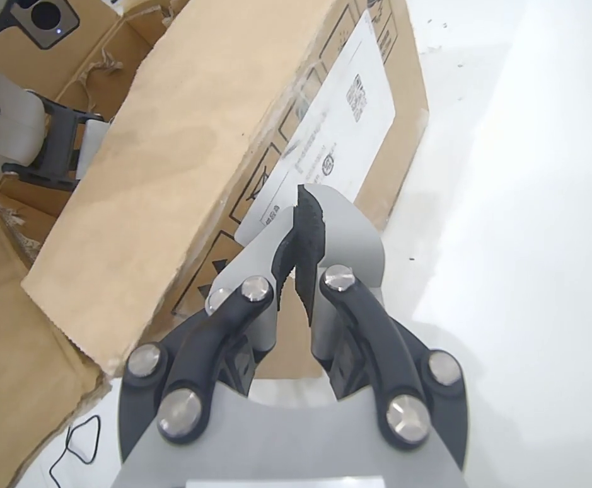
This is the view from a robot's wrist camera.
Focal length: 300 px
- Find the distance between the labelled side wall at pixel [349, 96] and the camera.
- About 14.8cm
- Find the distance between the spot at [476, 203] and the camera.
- About 20.9cm
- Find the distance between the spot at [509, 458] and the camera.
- About 16.1cm
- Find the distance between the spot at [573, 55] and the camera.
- About 20.3cm
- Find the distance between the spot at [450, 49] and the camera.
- About 26.2cm
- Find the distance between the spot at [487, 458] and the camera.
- About 16.6cm
